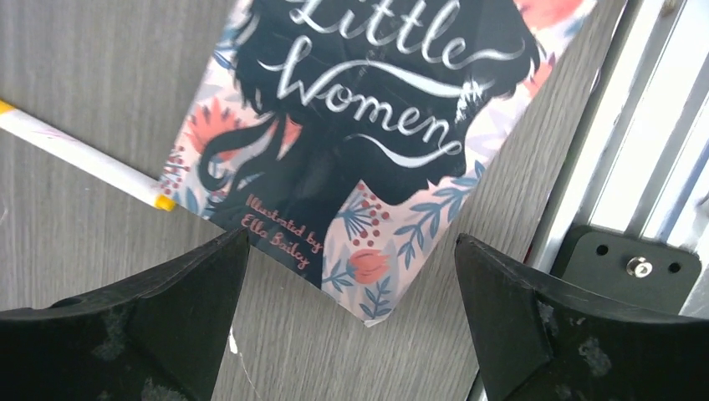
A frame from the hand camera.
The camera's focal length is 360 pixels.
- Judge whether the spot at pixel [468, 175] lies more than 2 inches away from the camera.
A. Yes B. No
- A
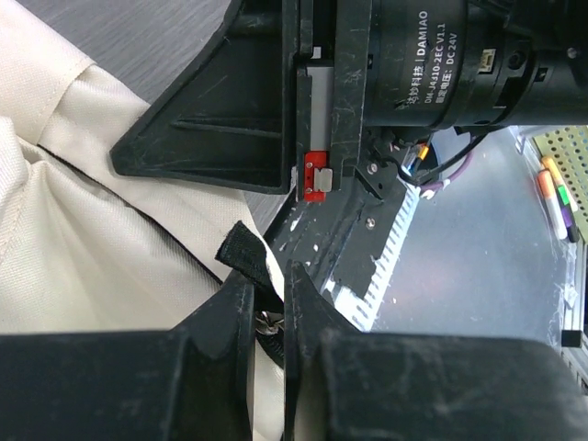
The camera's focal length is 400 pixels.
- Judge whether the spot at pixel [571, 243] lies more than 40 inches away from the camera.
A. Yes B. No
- B
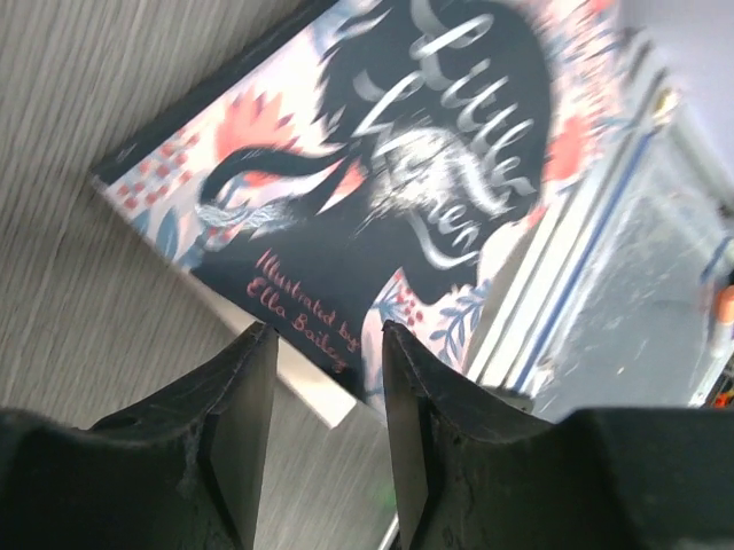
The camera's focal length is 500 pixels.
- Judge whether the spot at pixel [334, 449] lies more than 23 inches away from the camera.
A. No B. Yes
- A
